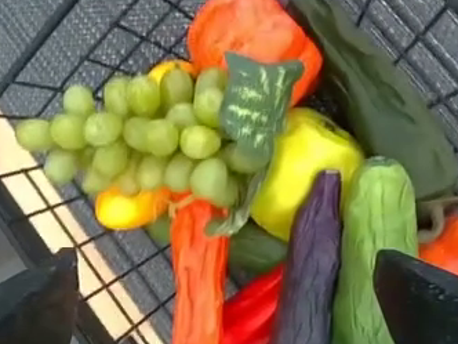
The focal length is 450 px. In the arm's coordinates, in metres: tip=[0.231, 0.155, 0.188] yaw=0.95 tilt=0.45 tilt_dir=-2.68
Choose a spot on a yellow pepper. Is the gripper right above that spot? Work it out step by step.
Yellow pepper: pixel (315, 147)
Spot straight below the gripper: (310, 192)
Gap right in the picture ≈ -0.001 m
Gap up in the picture ≈ 0.022 m
Picture right, in the arm's axes = (cos(yaw), sin(yaw)) = (cos(0.95), sin(0.95)) = (0.582, 0.813)
Picture up, in the arm's axes = (-sin(yaw), cos(yaw)) = (-0.813, 0.582)
Move = gap right · picture right + gap up · picture up = -0.001 · (0.582, 0.813) + 0.022 · (-0.813, 0.582) = (-0.018, 0.012) m
New position = tip + move = (0.231, 0.155) + (-0.018, 0.012) = (0.213, 0.167) m
Distance to move = √((-0.018)² + 0.012²) = 0.022 m
Lined up (within 0.02 m)? 0.022 ≥ 0.02, so no
